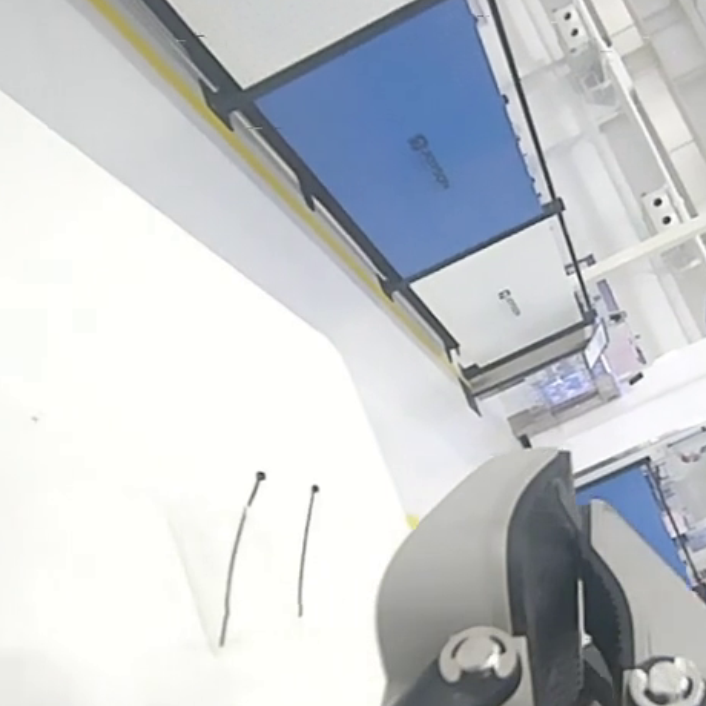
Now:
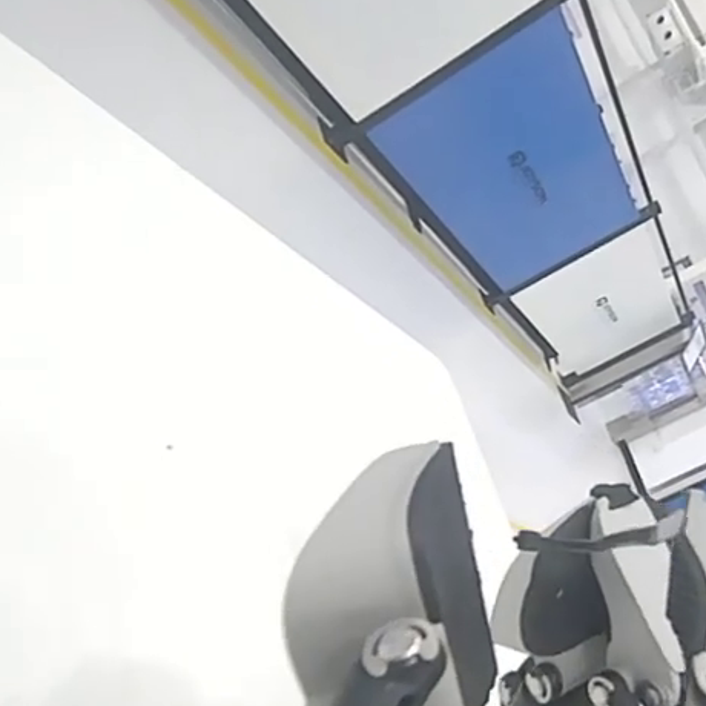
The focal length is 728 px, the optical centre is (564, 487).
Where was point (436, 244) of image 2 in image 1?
[331, 224]
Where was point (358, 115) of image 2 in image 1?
[245, 82]
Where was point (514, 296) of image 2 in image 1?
[414, 284]
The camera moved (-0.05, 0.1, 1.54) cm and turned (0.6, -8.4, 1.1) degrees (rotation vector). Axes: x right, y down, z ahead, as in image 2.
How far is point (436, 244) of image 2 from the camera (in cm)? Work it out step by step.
In image 1: (331, 224)
Lens distortion: small
Without the rotation = (331, 224) rotated by (-0.6, 8.4, -1.1) degrees = (440, 245)
Parallax in x = 440 - 436 = 4 px, too small to triangulate
Depth by eye ≈ 371.5 cm
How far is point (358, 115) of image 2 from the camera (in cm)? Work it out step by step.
In image 1: (245, 82)
Lens distortion: too large to triangulate
Depth by eye ≈ 288.5 cm
